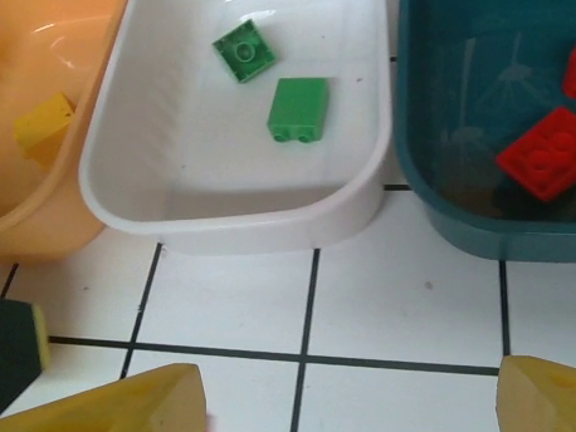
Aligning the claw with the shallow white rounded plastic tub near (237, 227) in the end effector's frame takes 5cm to the left and 4cm down.
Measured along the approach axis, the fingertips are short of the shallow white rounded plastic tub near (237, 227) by 13cm.
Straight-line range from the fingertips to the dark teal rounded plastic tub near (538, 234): 13cm.
